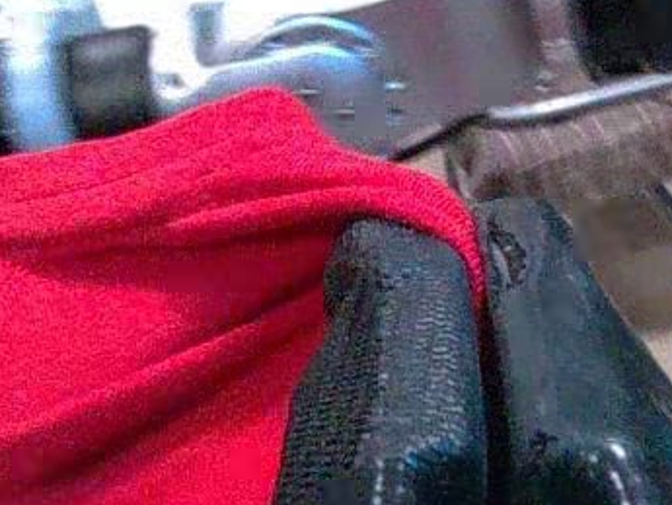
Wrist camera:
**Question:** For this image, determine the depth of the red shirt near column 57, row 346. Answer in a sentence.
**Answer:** Along the camera's viewing axis, the red shirt near column 57, row 346 is 11.9 centimetres out.

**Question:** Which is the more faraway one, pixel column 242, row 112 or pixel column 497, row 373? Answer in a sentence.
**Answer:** Of the two, pixel column 242, row 112 and pixel column 497, row 373, the farther is pixel column 242, row 112.

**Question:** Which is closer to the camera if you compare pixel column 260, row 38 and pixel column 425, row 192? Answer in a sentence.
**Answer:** Depth-wise, of pixel column 260, row 38 and pixel column 425, row 192, the nearer is pixel column 425, row 192.

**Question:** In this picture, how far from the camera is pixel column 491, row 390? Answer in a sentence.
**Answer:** The photo places pixel column 491, row 390 at a depth of 7.1 centimetres.

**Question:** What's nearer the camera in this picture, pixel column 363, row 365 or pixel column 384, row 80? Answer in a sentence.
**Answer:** Between pixel column 384, row 80 and pixel column 363, row 365, the nearer to the camera turns out to be pixel column 363, row 365.

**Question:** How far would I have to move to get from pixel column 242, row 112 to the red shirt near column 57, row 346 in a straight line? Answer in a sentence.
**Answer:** The vector from pixel column 242, row 112 to the red shirt near column 57, row 346 has a length of 4.3 centimetres.

